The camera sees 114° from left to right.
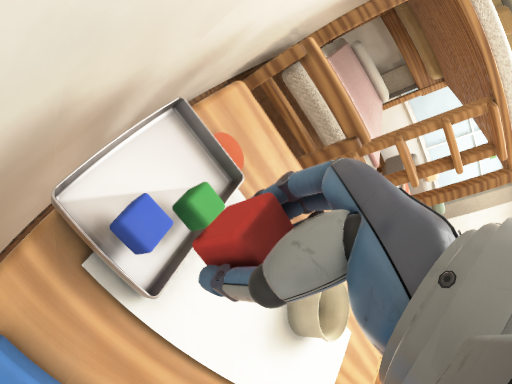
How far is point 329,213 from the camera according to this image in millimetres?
84

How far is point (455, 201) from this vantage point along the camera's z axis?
3.47 metres

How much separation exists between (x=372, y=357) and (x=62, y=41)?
91.2cm

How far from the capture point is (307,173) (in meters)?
0.13

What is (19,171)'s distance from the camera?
299mm

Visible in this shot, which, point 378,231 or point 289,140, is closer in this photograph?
point 378,231

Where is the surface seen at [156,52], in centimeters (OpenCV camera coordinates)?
(-16.3, -22.9, 36.0)

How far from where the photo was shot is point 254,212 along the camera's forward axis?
0.12m

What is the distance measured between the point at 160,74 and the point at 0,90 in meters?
0.39

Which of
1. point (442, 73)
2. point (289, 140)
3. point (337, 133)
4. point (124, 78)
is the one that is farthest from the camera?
point (442, 73)

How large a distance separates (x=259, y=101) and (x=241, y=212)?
1891mm

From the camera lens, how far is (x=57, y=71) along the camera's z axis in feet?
0.64

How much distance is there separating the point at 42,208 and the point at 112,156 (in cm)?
68.2

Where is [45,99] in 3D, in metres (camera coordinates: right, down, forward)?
(-0.246, -0.108, 0.217)

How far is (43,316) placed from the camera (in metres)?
0.16

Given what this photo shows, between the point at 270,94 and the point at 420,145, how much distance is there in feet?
10.58

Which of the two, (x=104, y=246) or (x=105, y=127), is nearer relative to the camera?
(x=104, y=246)

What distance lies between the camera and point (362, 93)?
2.13 m

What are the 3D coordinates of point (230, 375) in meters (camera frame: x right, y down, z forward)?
(-0.033, 0.236, 0.273)

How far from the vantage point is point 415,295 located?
0.150 feet

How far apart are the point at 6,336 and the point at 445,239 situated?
306 mm

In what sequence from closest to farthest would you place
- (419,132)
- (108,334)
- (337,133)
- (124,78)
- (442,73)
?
(108,334) < (124,78) < (419,132) < (337,133) < (442,73)

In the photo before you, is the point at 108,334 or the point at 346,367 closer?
the point at 108,334
